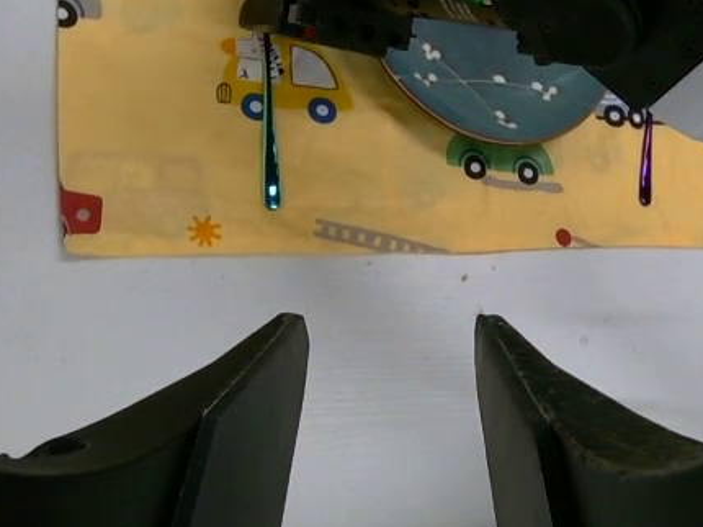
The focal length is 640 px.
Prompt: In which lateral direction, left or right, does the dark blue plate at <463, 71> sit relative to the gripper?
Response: Right.

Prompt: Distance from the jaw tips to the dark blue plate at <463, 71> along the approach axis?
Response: 12 in.

